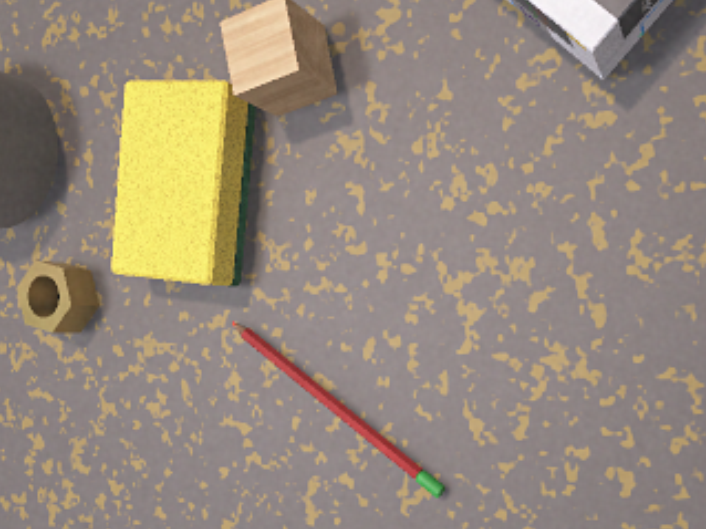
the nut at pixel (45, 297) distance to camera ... 45.4 centimeters.
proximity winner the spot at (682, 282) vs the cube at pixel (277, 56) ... The spot at (682, 282).
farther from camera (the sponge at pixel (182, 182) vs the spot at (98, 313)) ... The spot at (98, 313).
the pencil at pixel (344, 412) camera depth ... 35.6 centimeters.
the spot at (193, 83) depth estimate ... 38.8 centimeters.
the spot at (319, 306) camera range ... 37.5 centimeters.
